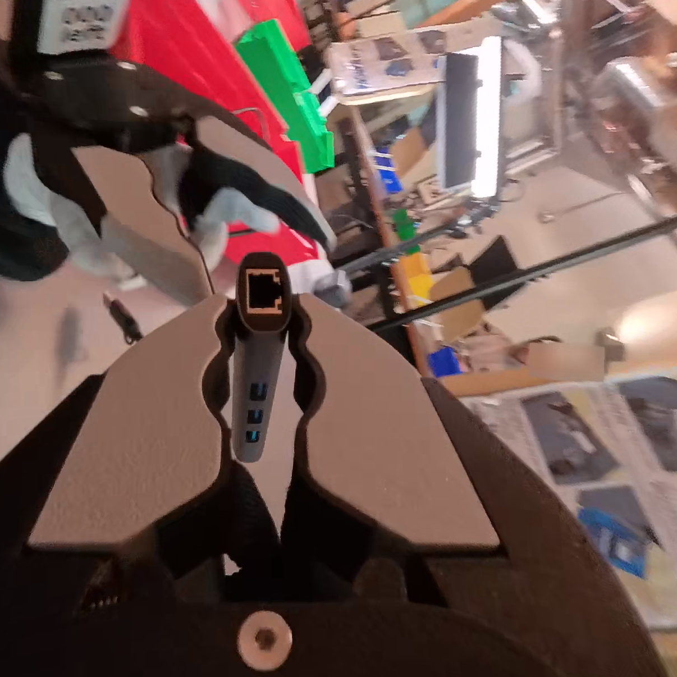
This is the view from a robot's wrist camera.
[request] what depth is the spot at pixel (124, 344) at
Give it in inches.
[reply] 13.6 in
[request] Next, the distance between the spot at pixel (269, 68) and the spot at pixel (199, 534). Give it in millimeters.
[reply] 934 mm
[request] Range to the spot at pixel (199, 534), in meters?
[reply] 0.069 m
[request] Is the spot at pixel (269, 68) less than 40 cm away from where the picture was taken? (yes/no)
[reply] no
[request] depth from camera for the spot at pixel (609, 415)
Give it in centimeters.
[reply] 64.9 cm
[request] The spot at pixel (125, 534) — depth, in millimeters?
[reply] 61 mm
